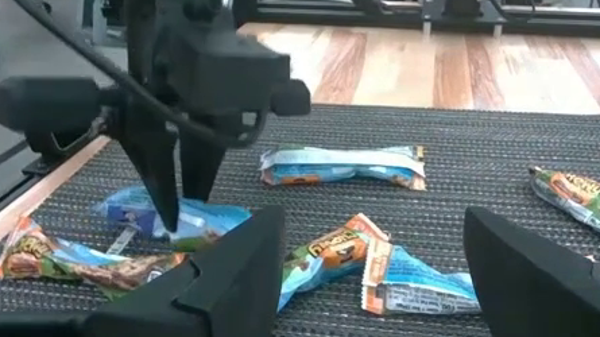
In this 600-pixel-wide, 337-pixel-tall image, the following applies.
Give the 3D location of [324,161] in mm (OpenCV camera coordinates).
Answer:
(20, -6, 352)

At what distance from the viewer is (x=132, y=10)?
264 millimetres

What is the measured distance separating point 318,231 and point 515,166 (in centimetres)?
18.1

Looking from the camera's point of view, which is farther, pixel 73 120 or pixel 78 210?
pixel 78 210

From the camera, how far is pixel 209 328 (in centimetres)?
6.1

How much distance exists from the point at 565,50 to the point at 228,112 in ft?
1.849

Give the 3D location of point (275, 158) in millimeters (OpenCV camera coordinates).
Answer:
(-19, -9, 364)

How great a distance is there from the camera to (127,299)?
6.4 centimetres

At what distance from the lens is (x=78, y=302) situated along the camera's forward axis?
0.265m

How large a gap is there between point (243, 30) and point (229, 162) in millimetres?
406

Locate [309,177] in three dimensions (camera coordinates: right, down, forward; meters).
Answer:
(0.008, 0.007, 0.350)

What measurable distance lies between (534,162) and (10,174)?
446 mm

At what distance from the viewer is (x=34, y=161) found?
0.400m

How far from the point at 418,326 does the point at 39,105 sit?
0.734ft

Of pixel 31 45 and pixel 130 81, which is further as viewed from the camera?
pixel 31 45

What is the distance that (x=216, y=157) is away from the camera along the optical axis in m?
0.298

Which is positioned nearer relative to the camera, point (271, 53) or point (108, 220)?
point (271, 53)

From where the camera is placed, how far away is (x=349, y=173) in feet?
1.144

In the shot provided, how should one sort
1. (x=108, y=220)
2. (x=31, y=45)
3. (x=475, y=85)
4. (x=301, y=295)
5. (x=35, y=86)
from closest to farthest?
(x=35, y=86) < (x=301, y=295) < (x=108, y=220) < (x=475, y=85) < (x=31, y=45)

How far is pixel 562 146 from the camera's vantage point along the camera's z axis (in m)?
0.378

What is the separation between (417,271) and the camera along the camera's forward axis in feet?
0.817

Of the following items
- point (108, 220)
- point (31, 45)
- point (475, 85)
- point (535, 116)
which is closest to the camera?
point (108, 220)

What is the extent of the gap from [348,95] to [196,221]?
261 millimetres
